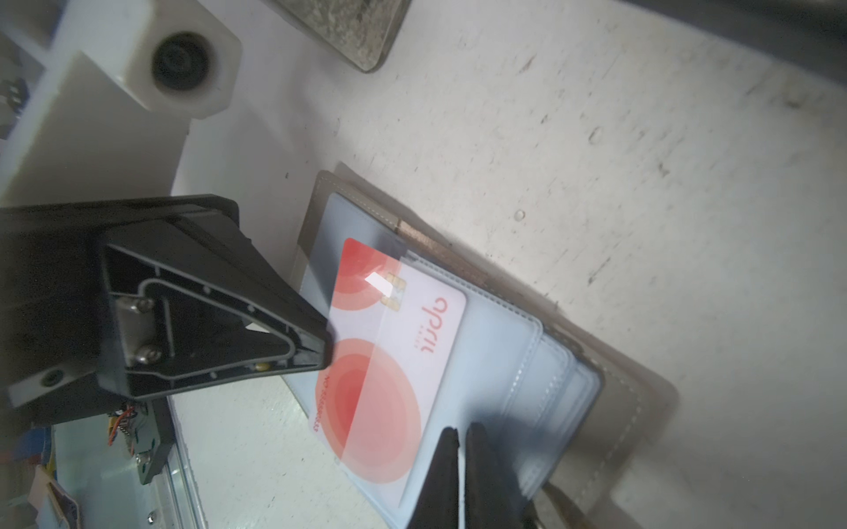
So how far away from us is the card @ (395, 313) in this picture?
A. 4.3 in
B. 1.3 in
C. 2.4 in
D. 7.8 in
A.
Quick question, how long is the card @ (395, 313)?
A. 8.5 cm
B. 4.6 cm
A.
